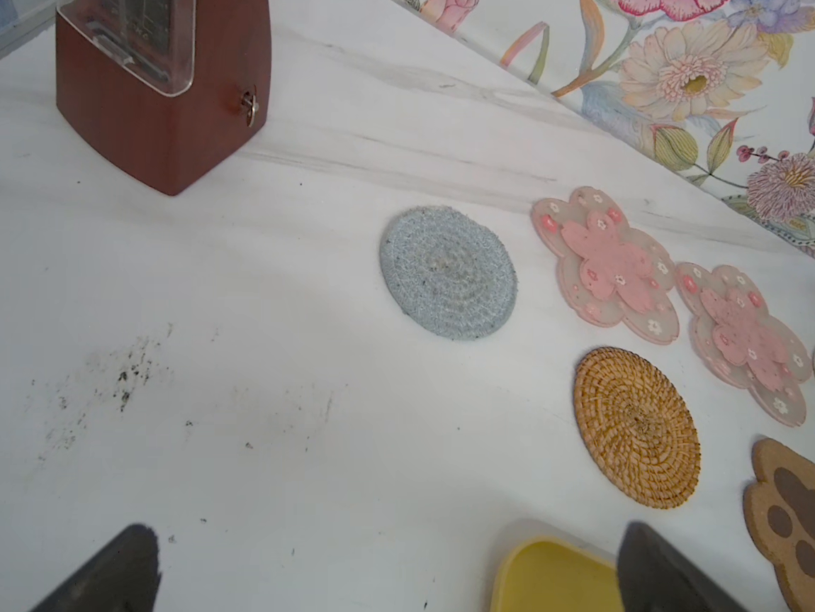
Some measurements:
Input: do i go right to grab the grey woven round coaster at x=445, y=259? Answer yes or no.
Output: Yes
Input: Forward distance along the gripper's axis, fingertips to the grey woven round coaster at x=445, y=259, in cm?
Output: That'd be 25.6 cm.
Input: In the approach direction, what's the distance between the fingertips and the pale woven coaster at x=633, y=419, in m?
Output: 0.200 m forward.
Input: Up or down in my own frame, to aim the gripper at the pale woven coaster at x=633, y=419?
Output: To aim directly at the pale woven coaster at x=633, y=419, the end effector must shift, in its own frame, down.
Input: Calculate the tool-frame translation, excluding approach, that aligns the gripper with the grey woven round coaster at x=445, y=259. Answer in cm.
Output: It's 4.5 cm right and 5.5 cm down in the gripper's frame.
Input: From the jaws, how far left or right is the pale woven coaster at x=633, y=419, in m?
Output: Maybe 0.178 m right.
